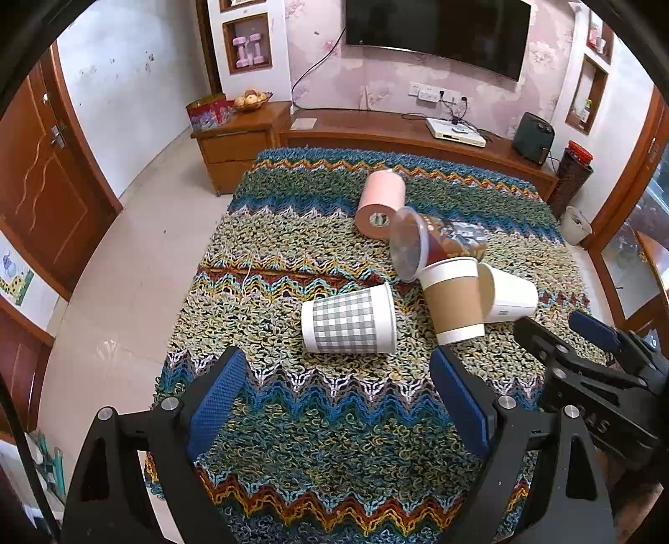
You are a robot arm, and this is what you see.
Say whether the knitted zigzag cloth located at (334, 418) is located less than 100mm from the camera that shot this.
No.
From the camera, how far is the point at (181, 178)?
1619mm.
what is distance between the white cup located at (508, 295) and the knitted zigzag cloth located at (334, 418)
224mm.
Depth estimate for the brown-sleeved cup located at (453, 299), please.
238mm.
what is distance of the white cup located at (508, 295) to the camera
234mm.
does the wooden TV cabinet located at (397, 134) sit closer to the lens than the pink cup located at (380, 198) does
No.
